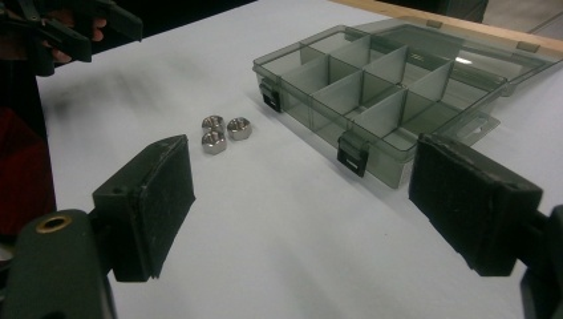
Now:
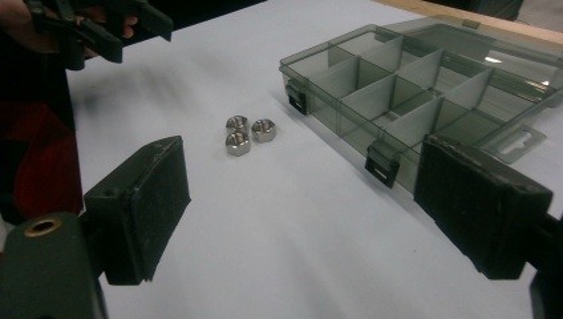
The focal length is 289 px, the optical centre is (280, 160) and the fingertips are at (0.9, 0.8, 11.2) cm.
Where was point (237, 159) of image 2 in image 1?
[214, 157]
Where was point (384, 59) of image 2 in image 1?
[353, 57]
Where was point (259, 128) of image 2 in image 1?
[235, 126]
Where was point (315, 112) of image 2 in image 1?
[289, 109]
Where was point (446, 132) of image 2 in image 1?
[414, 123]
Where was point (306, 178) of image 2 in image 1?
[281, 172]
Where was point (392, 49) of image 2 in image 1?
[360, 48]
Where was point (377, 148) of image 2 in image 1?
[347, 139]
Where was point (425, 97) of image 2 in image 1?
[392, 91]
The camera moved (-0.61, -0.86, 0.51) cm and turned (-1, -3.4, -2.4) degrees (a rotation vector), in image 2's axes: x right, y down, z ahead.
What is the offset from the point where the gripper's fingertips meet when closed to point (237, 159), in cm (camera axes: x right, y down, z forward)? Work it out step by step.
Match in image 1: (214, 157)
Lens distortion: small
Corrected for the turn = (214, 157) rotated by (1, 3.4, 2.4) degrees = (232, 150)
Disparity in y = 150 - 159 = -9 px, too small to triangulate
Depth ≈ 26.6 cm
Right of the camera = (x - centre x) * depth / focal length = (237 - 280) * 26.6 / 289 = -4.0 cm
Down from the camera = (y - centre y) * depth / focal length = (159 - 160) * 26.6 / 289 = -0.1 cm
Offset = (right, down, depth) - fingertips = (-4.0, -0.1, 26.6) - (0.9, 0.8, 11.2) = (-4.9, -0.9, 15.4) cm
Between the fingers? no
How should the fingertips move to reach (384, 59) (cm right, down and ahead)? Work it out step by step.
Match in image 1: (353, 57)
Lens distortion: small
Corrected for the turn = (353, 57) rotated by (1, 3.4, 2.4) degrees = (377, 53)
Disparity in x = 377 - 384 = -7 px, too small to triangulate
Depth ≈ 31.0 cm
Right of the camera = (x - centre x) * depth / focal length = (384 - 280) * 31.0 / 289 = 11.2 cm
Down from the camera = (y - centre y) * depth / focal length = (59 - 160) * 31.0 / 289 = -10.8 cm
Offset = (right, down, depth) - fingertips = (11.2, -10.8, 31.0) - (0.9, 0.8, 11.2) = (10.3, -11.6, 19.8) cm
Between the fingers? no
